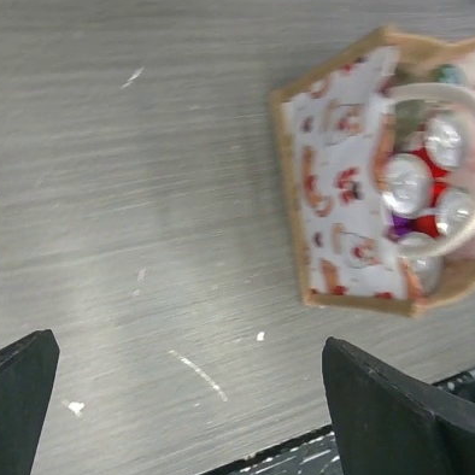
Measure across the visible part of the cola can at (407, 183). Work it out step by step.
True size: about 5.3 cm
Edge pixels: (405, 217), (409, 155)
Size in pixels = sqrt((409 - 405)^2 + (217 - 155)^2) = 62 px
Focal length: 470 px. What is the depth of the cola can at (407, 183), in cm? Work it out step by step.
Distance from the camera = focal length * true size / size in pixels = 470 * 5.3 / 62 = 40.2 cm
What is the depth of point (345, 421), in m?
0.126
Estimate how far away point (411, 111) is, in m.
0.385
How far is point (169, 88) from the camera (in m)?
0.429
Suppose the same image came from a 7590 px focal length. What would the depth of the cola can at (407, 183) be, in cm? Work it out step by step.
Distance from the camera = focal length * true size / size in pixels = 7590 * 5.3 / 62 = 648.8 cm
